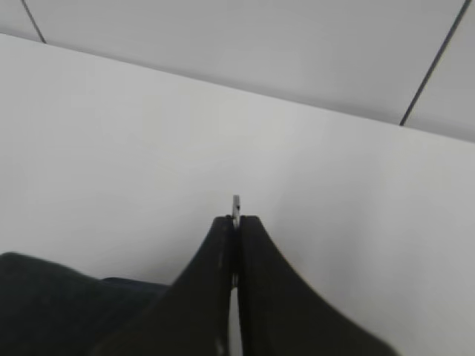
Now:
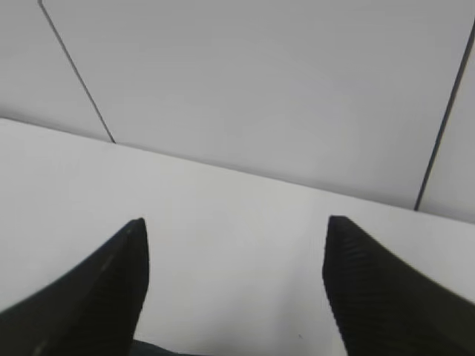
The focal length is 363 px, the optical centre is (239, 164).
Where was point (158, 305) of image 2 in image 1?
[76, 220]
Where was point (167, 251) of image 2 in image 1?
[87, 155]
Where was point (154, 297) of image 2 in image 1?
[71, 211]
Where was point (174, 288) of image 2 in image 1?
[97, 200]
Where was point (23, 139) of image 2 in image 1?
out of view
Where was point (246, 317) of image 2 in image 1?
[190, 231]
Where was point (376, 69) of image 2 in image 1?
out of view
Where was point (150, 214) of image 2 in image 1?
[63, 111]
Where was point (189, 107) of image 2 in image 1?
out of view
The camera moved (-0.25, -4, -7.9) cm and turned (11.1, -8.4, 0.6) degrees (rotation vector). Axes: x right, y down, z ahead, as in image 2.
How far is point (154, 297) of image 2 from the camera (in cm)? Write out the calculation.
Same point in image 1: (71, 211)
Lens distortion: small
Corrected for the turn = (71, 211) rotated by (-11.1, 8.4, -0.6) degrees = (127, 282)
Shift in x = 127 - 154 = -27 px
Pixels from centre = 127 - 239 = -112 px
Depth = (focal length * move right - pixels from centre * move ahead) / shift = (363 * (-0.25) - (-112) * (-7.9)) / (-27) = (-90.75 - 884.8) / (-27) = -975.55 / (-27) = 36.1 cm
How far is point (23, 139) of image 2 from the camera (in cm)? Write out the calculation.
Same point in image 1: out of view, so can't triangulate
Depth: about 57.4 cm
